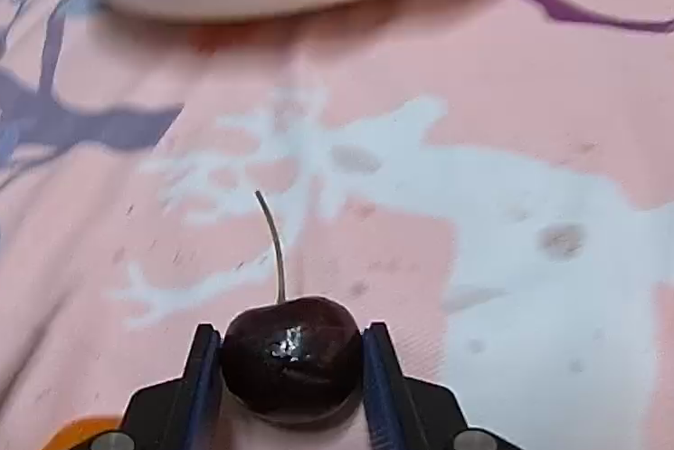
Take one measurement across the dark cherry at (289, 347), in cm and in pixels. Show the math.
Real size: about 2.7 cm
Edges: (280, 303), (306, 424)
Apparent size = sqrt((306 - 280)^2 + (424 - 303)^2) = 124 px
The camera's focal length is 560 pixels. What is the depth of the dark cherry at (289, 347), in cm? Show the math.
Distance = focal length * real size / apparent size = 560 * 2.7 / 124 = 12.2 cm
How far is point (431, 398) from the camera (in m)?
0.094
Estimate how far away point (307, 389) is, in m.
0.112
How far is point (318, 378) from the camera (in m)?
0.112
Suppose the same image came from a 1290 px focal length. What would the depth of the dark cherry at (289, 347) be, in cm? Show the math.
Distance = focal length * real size / apparent size = 1290 * 2.7 / 124 = 28.1 cm
